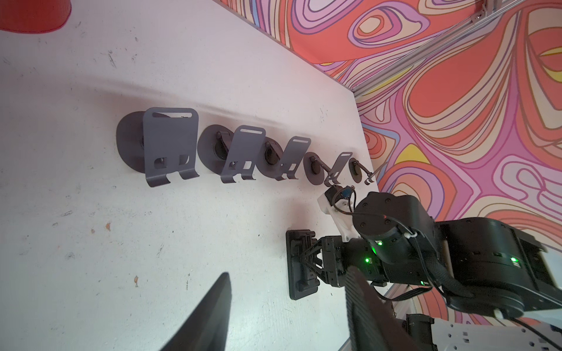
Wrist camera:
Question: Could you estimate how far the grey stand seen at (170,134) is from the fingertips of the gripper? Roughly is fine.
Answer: roughly 20 cm

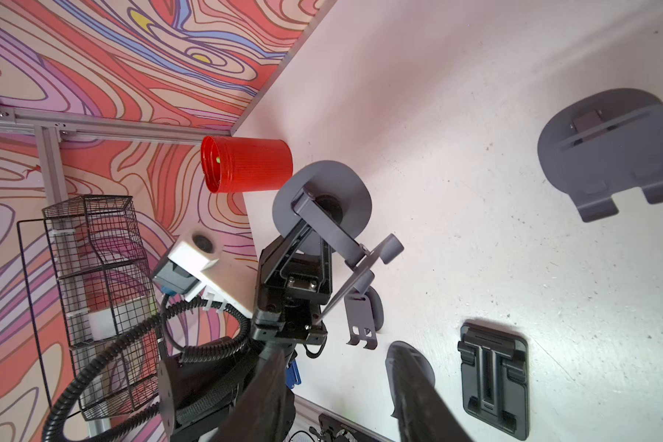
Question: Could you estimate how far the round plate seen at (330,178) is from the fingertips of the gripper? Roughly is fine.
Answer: roughly 14 cm

